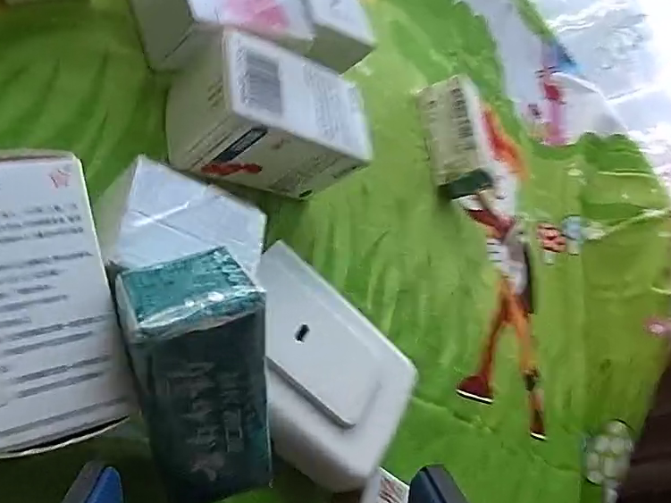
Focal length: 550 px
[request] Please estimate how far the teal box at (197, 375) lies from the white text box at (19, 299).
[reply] 4.4cm
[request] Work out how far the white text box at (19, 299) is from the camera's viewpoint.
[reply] 11.4cm
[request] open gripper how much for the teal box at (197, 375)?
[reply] 3.0cm
